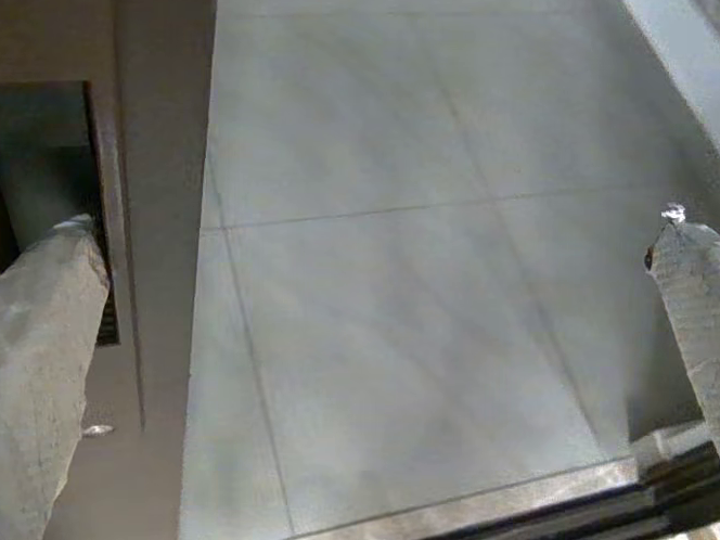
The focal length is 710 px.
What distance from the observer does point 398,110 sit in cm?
161.2

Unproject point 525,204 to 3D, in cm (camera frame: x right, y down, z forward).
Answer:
(36.0, -14.3, 157.2)

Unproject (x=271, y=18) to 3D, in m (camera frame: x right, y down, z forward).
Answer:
(-0.211, -0.588, 1.648)

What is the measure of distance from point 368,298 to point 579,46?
997mm

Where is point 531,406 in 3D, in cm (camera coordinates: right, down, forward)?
(31.9, 25.6, 132.9)

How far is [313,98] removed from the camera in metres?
1.56

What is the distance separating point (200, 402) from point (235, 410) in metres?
0.06

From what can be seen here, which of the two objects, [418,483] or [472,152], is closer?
[418,483]

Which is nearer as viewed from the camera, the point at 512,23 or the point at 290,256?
the point at 290,256

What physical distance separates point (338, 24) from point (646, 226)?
0.85 metres

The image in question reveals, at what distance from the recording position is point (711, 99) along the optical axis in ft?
5.62

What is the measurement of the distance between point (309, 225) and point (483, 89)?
61.1 cm

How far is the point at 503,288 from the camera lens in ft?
4.74

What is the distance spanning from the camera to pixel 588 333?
1.44 m

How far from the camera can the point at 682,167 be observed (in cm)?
174.0

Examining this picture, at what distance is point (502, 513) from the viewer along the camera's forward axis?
1.21 metres

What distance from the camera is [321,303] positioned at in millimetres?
1325

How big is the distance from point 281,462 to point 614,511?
1.929ft

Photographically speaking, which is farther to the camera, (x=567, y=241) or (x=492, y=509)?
(x=567, y=241)

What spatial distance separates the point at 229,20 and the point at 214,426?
0.95 m

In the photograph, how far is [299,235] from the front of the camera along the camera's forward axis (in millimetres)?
1384
